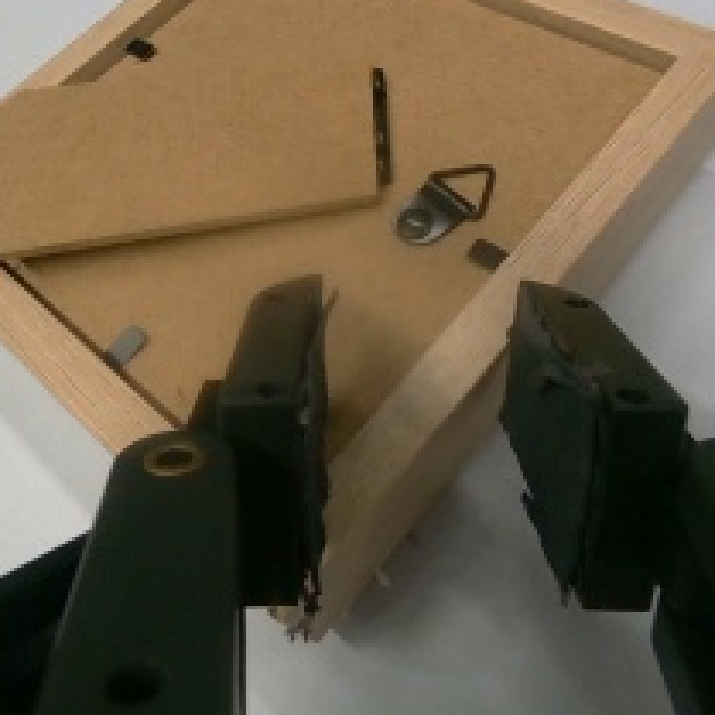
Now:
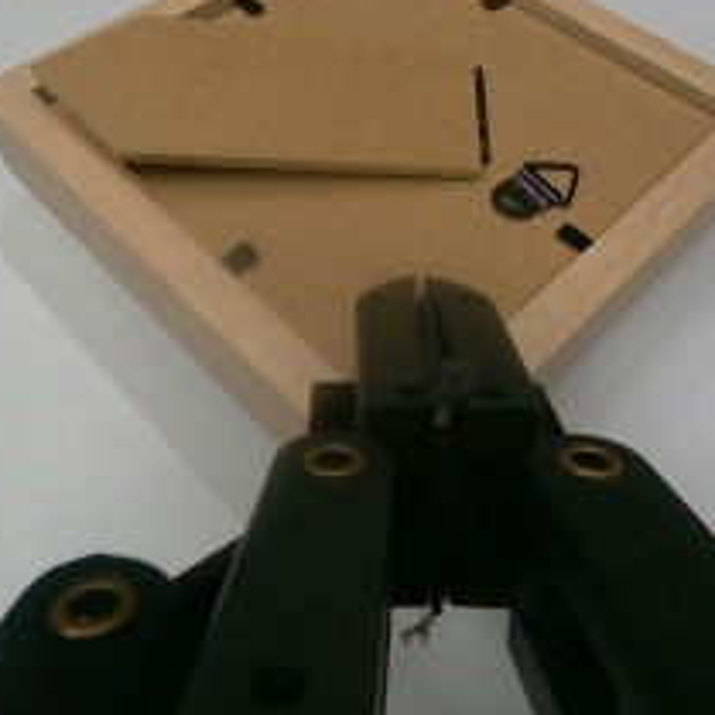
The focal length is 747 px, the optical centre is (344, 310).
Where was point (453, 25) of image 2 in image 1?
[354, 22]
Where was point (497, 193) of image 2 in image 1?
[402, 216]
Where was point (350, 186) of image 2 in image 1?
[243, 237]
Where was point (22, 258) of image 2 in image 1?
out of view
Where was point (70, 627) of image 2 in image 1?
on the gripper
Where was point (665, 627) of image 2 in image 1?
on the gripper
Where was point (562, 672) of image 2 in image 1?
on the gripper
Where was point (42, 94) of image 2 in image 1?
out of view
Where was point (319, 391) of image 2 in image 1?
on the gripper
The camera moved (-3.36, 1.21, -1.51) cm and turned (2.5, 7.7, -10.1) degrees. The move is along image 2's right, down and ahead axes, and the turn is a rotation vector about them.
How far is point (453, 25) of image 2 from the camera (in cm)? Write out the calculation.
Match in image 1: (354, 22)
Lens distortion: small
Without the rotation = (354, 22) rotated by (-2.5, -7.7, 10.1) degrees = (301, 55)
Disparity in x = 301 - 453 = -152 px
Pixels from centre = 301 - 344 = -43 px
Depth = (focal length × move right - pixels from centre × move ahead) / disparity = (747 × (-3.36) - (-43) × (-1.51)) / (-152) = (-2509.92 - 64.93) / (-152) = -2574.85 / (-152) = 16.9 cm
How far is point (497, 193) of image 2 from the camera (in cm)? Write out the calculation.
Match in image 1: (402, 216)
Lens distortion: small
Without the rotation = (402, 216) rotated by (-2.5, -7.7, 10.1) degrees = (315, 252)
Disparity in x = 315 - 497 = -182 px
Pixels from centre = 315 - 344 = -29 px
Depth = (focal length × move right - pixels from centre × move ahead) / disparity = (747 × (-3.36) - (-29) × (-1.51)) / (-182) = (-2509.92 - 43.79) / (-182) = -2553.71 / (-182) = 14.0 cm
